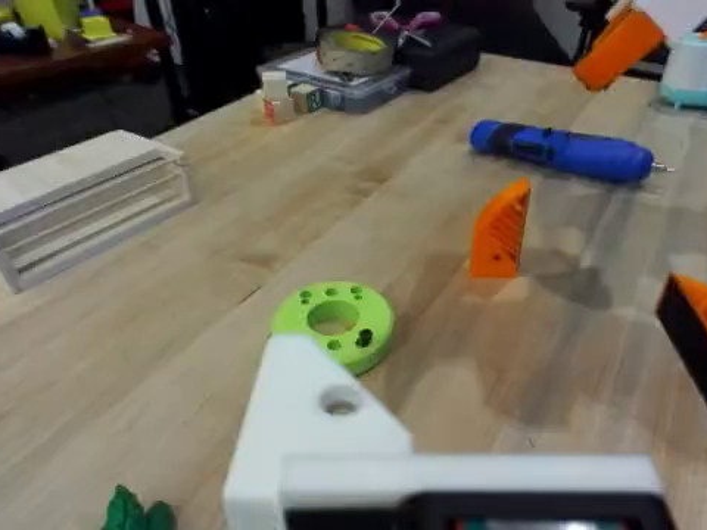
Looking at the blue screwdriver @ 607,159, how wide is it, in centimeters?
Approx. 4.2 centimeters.
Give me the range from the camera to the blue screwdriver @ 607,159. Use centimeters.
Approx. 57.1 centimeters.
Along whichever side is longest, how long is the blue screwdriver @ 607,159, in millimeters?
Approx. 234 millimeters.
